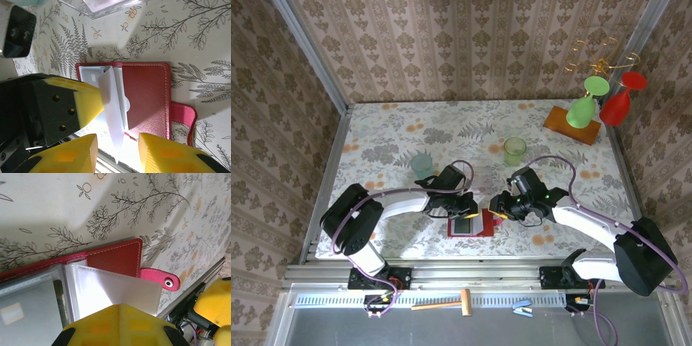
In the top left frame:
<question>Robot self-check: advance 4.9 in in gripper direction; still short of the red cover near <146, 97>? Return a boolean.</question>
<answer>False</answer>
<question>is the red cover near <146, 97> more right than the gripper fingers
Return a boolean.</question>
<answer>True</answer>
